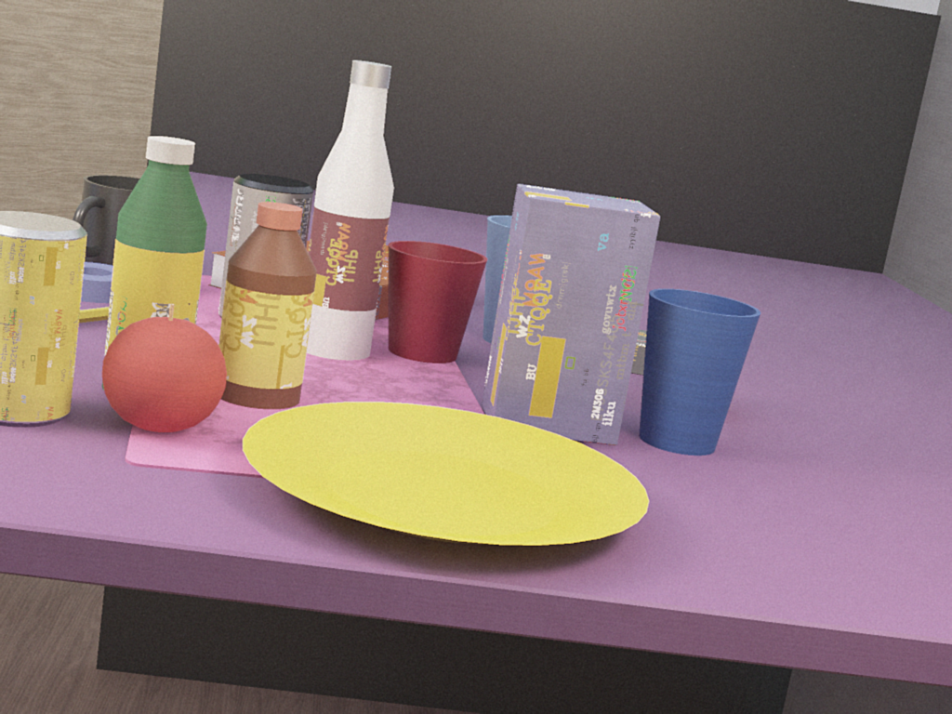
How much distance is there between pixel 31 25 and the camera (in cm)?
444.0

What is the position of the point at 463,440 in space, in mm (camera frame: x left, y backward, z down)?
(8, -944, 55)

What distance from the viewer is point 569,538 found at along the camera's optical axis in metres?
0.771

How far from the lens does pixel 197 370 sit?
868 millimetres

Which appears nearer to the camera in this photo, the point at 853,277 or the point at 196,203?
the point at 196,203

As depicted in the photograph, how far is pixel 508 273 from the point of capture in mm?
1025

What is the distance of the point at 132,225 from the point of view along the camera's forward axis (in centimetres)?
92.4

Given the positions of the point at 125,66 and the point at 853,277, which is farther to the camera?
the point at 125,66

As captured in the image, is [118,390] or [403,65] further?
[403,65]

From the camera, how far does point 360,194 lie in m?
1.104

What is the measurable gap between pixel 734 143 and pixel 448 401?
1.112 meters

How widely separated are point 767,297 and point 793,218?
0.375 meters

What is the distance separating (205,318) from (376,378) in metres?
0.188

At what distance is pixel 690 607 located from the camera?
2.491ft

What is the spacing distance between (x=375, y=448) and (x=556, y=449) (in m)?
0.119

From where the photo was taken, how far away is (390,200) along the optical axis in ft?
3.694

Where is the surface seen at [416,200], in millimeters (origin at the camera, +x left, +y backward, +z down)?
(85, -2046, -224)
